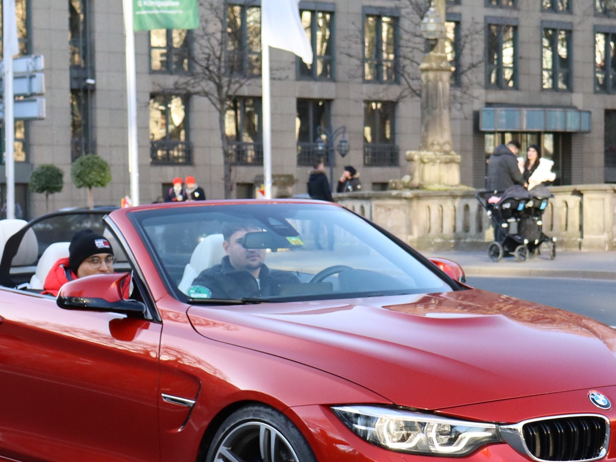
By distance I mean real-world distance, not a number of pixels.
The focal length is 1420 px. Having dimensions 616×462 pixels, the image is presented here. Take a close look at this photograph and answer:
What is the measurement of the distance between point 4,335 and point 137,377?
953 millimetres

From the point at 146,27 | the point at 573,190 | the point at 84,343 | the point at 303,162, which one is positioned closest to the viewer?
the point at 84,343

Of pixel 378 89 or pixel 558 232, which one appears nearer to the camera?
pixel 558 232

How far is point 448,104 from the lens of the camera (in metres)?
31.5

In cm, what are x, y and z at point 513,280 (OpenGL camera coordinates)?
(320, -78, -2211)

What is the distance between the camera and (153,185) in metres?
57.0

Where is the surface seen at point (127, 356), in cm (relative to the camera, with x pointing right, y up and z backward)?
(-69, -48, -540)

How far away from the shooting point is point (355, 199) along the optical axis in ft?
109

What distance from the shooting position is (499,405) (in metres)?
4.53

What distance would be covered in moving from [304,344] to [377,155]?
5785 centimetres

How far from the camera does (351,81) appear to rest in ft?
202

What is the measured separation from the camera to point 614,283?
20.8m

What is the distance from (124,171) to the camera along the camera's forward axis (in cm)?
5679

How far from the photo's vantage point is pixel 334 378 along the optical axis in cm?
464

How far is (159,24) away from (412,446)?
61.6 ft

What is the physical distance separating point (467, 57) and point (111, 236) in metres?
59.3

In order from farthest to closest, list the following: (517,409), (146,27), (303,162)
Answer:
(303,162) > (146,27) > (517,409)

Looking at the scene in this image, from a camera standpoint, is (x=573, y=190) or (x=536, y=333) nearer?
(x=536, y=333)

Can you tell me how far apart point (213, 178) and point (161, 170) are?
2.36 meters

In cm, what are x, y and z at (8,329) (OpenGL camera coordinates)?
(-127, -42, -600)

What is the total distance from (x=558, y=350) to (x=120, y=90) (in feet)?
172

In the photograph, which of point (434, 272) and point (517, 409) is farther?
point (434, 272)

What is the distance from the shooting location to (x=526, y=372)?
4.70 metres
